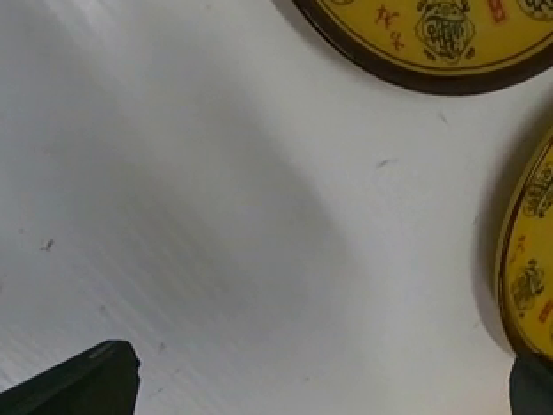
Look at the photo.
**Is the camera more than 0.34 m away from the spot at pixel 321,23? (Y/N)**
N

**Who's closer to the camera, the spot at pixel 66,86 or the spot at pixel 467,265?**
spot at pixel 66,86

**How far away from the viewer does the spot at pixel 93,210 sit? In meters, please. No need to be exact. Number only.**
0.21

